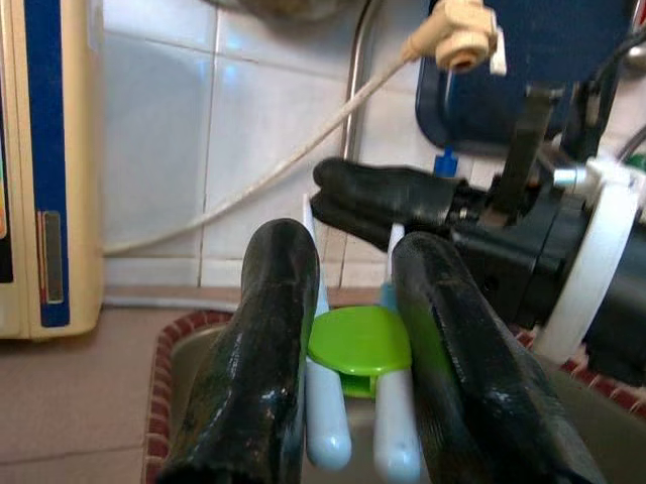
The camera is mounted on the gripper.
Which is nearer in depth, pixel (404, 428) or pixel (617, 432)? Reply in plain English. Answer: The nearer one is pixel (404, 428).
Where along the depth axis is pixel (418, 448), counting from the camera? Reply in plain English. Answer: The depth is 6.7 cm.
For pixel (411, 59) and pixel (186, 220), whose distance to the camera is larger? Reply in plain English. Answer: I'd go with pixel (186, 220).
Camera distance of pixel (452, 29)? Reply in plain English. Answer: Close to 33.4 cm.
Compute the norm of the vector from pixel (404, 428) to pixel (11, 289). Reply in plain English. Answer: Approximately 32.5 cm.
